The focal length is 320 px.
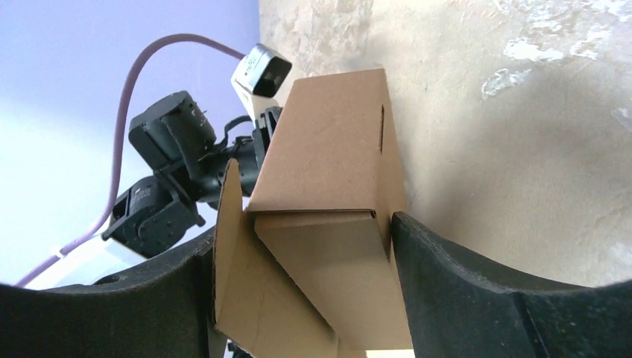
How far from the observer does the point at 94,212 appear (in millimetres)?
643

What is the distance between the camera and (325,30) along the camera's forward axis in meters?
0.393

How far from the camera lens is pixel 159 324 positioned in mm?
70

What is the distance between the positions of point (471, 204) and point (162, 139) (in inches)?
10.78

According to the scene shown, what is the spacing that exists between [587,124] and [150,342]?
20.3 centimetres

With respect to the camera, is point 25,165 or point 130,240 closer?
point 130,240

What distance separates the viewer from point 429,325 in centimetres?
9.9

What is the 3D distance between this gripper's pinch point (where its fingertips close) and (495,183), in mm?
132

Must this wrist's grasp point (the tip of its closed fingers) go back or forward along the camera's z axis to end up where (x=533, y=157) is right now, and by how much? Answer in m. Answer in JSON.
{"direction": "forward", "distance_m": 0.037}

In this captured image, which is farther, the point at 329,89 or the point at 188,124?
the point at 188,124

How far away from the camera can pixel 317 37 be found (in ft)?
1.361

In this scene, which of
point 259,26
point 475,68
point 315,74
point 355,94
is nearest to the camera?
point 355,94

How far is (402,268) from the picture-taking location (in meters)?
0.130

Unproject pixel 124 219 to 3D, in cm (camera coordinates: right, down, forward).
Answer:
(-19.6, 3.5, 31.9)

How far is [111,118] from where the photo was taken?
617 mm

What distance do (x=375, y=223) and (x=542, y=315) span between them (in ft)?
0.224

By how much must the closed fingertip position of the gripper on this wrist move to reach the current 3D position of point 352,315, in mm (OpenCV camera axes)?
(18, 55, 23)

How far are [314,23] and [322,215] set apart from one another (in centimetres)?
36.9

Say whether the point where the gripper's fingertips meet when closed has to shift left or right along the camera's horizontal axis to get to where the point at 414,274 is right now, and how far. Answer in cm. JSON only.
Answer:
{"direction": "right", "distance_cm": 3.4}

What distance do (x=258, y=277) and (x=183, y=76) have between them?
63.2 cm

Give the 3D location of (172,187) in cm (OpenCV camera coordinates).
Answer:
(-15.1, 0.3, 32.6)

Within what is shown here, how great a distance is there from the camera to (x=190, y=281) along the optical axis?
3.40 inches

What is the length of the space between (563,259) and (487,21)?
0.149 m

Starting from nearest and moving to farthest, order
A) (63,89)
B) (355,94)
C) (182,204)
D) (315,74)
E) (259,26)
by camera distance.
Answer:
(355,94), (182,204), (315,74), (63,89), (259,26)

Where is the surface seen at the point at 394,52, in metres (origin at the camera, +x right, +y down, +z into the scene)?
(0.064, -0.116, 0.284)

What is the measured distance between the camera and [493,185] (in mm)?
214
